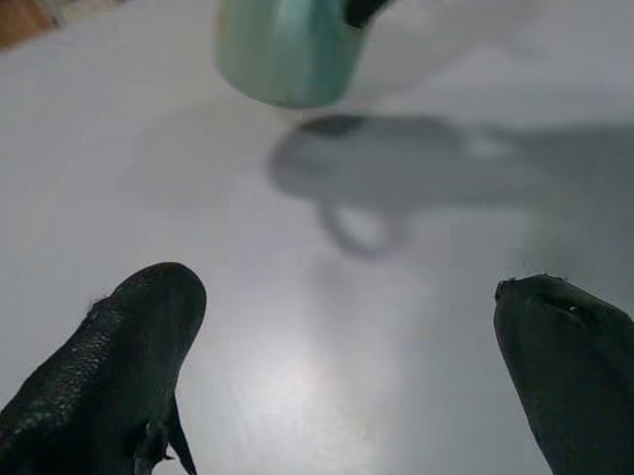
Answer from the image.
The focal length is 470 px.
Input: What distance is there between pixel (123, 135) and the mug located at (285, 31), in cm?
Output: 17.7
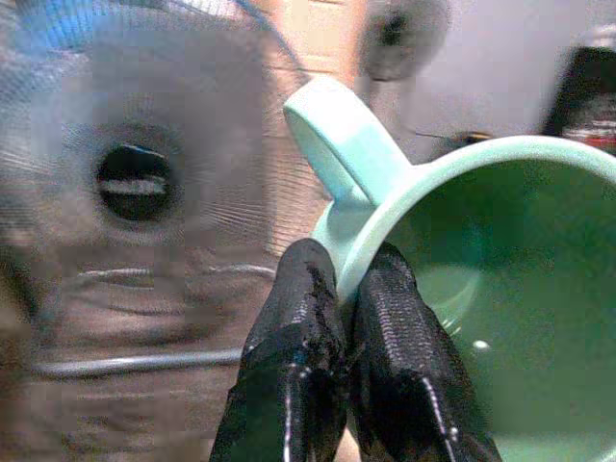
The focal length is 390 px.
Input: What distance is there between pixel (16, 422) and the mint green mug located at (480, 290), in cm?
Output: 58.7
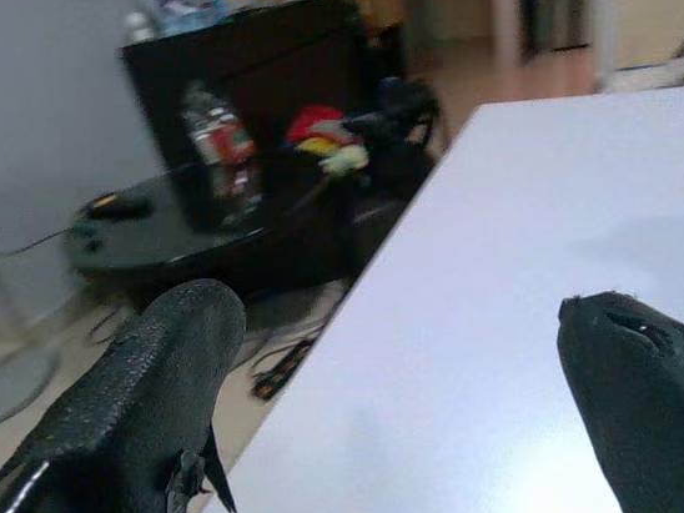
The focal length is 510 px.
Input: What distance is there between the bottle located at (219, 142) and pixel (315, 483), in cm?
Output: 133.0
